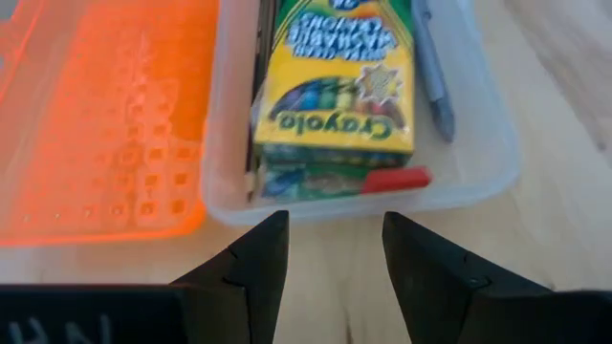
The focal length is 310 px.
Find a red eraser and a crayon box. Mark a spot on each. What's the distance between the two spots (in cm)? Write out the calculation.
Red eraser: at (397, 180), depth: about 14.4 cm
Crayon box: at (337, 86), depth: about 14.4 cm
Difference across the image: about 5.2 cm
Depth difference = 14.4 - 14.4 = 0.0 cm
Total distance = sqrt(difference across the image^2 + depth difference^2) = sqrt(5.2^2 + 0.0^2) = 5.2 cm
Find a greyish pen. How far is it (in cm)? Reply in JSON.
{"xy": [432, 71], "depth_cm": 16.8}
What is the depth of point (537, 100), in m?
0.164
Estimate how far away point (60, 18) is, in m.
0.227
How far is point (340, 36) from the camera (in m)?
0.154
